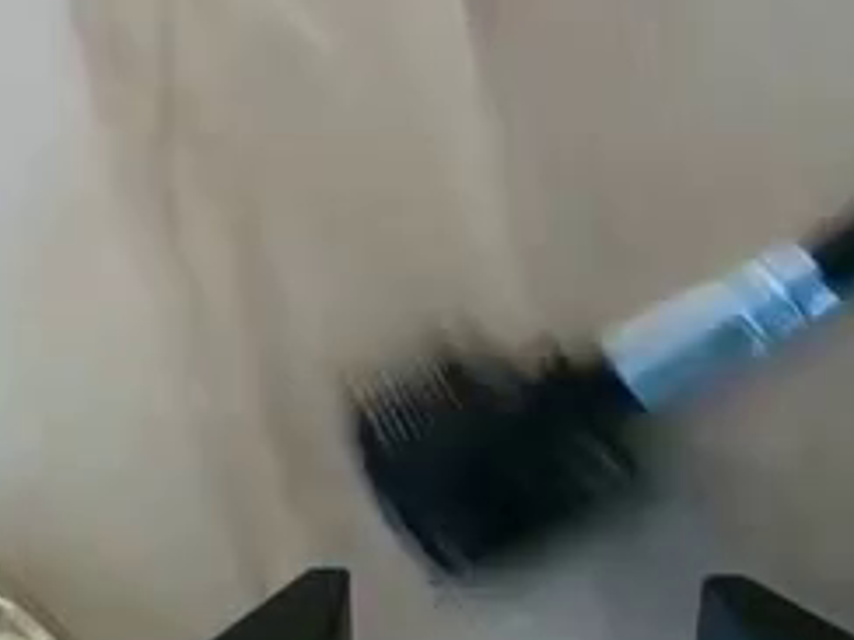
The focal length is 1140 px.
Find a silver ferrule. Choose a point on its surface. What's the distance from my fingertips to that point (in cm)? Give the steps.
Where the fingertips would meet: at (547, 637), depth ≈ 11.0 cm
Silver ferrule: at (719, 326), depth ≈ 10.3 cm
Ahead = object depth - fingertip depth = 10.3 - 11.0 = -0.7 cm
Right of the fingertips ≈ 1.5 cm
Down from the fingertips ≈ -2.9 cm
Distance = √(ahead² + right² + down²) = √((-0.7)² + 1.5² + (-2.9)²) = 3.3 cm
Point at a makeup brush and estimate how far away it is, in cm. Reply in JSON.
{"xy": [491, 428], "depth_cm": 11.0}
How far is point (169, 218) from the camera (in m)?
0.119
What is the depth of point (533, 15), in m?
0.104
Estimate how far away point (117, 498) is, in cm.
12.6
